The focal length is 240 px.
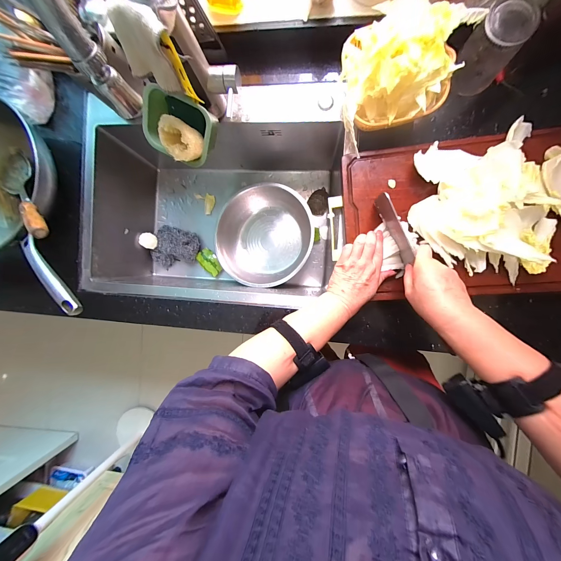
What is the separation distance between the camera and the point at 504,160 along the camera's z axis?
15.22 inches

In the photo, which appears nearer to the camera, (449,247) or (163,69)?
(163,69)

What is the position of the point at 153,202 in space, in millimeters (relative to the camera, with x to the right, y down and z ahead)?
(-387, -237, 740)

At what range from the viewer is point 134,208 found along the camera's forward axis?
676mm

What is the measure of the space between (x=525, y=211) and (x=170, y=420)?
601 mm

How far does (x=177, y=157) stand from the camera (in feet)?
1.468

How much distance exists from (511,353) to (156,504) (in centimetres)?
36.9

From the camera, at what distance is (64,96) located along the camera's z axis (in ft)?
1.835

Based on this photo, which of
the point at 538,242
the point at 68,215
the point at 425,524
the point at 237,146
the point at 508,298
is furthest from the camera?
the point at 237,146

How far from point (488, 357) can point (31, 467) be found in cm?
185.5

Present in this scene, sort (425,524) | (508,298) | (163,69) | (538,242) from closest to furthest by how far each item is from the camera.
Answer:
1. (425,524)
2. (163,69)
3. (538,242)
4. (508,298)

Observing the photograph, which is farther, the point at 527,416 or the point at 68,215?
the point at 68,215

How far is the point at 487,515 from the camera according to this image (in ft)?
0.494

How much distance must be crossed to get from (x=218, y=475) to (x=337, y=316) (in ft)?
0.839

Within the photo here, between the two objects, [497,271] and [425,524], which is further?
[497,271]

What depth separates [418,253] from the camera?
0.370 meters

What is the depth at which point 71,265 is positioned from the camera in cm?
52.7

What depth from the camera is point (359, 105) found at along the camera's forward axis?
405 millimetres

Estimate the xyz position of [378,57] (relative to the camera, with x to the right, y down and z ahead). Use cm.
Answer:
(14.5, -33.0, 35.9)

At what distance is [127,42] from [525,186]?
2.019ft

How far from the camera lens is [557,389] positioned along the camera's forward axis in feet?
0.800

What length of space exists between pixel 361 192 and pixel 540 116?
0.351 metres

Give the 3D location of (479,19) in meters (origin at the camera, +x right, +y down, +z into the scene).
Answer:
(0.295, -0.388, 0.359)
